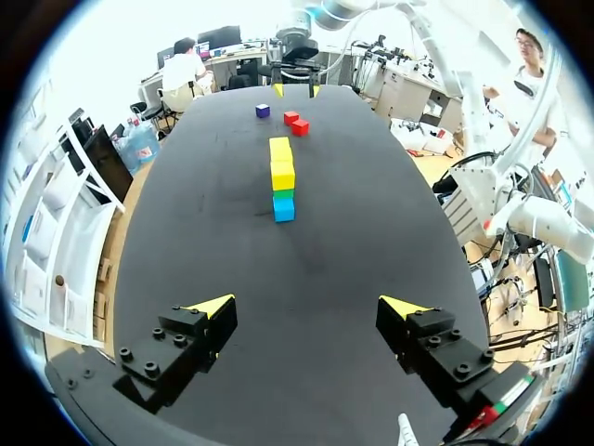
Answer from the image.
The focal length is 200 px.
(1) Is the yellow cube near (281, 169) more than 0.51 inches in width?
A: Yes B: No
Solution: A: Yes
(2) Quick check: how far is the purple cube near (263, 111) from the small red cube near (300, 127)?
A: 4.1 inches B: 5.9 inches
Solution: B: 5.9 inches
(3) What's the depth of the purple cube near (263, 111) in this frame?
A: 29.7 inches B: 18.9 inches
Solution: B: 18.9 inches
(4) How far does the small red cube near (300, 127) lie from the point of view of this shot?
A: 16.9 inches B: 5.8 inches C: 9.9 inches D: 28.8 inches
Solution: A: 16.9 inches
